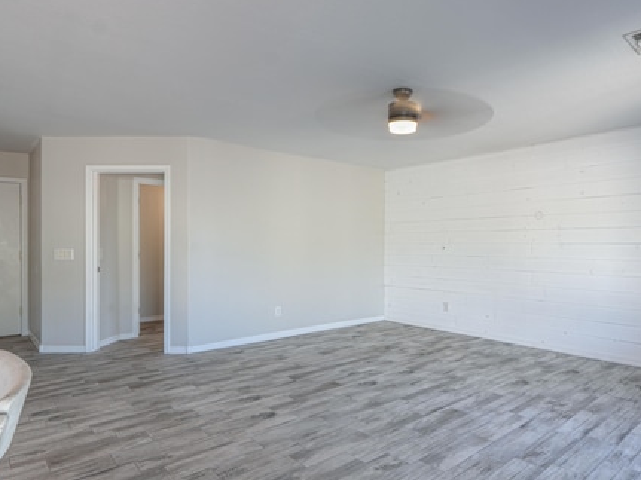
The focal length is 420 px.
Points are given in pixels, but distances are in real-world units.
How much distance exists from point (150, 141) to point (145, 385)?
8.95 ft

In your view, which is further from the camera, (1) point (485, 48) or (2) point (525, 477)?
(1) point (485, 48)

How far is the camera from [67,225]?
528 centimetres

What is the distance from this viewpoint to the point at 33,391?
3867 millimetres

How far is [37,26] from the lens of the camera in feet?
8.59

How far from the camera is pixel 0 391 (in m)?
0.70

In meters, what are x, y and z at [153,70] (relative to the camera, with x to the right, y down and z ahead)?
(-1.15, -1.19, 3.20)

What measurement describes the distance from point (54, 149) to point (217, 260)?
2.18 meters

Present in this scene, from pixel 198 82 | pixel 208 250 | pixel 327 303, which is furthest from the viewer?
pixel 327 303

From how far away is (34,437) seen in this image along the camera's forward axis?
2962 mm

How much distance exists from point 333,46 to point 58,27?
5.08 ft

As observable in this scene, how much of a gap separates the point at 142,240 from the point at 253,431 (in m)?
5.25

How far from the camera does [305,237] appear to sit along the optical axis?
19.8 feet

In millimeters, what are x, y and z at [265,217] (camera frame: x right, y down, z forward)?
(-680, -285, 5661)

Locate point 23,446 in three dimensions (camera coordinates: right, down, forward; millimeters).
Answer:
(-1810, 1280, 2843)

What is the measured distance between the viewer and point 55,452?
275 cm

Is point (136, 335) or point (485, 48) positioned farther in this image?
point (136, 335)

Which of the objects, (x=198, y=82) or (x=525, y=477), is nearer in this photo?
(x=525, y=477)

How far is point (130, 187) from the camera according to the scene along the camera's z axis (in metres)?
6.03

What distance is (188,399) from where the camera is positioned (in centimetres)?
359

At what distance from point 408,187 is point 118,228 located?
4135 mm

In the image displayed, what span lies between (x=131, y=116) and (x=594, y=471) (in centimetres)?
467

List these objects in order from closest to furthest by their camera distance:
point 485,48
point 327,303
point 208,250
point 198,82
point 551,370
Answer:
1. point 485,48
2. point 198,82
3. point 551,370
4. point 208,250
5. point 327,303
